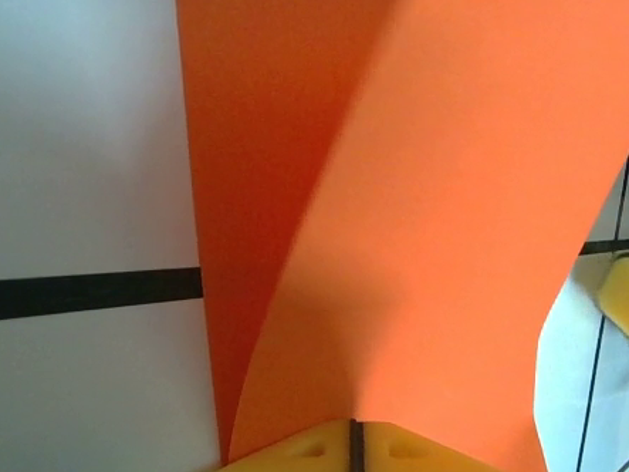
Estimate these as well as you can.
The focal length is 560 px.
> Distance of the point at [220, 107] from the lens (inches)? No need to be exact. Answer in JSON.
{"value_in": 3}
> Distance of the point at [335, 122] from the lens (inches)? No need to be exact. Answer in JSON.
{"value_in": 3}
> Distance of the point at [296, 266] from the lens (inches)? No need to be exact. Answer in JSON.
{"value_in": 3}
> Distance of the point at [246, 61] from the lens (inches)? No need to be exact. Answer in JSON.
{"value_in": 3}
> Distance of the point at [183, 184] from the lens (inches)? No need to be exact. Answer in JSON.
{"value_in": 3}
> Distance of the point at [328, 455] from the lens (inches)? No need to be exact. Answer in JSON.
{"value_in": 3}
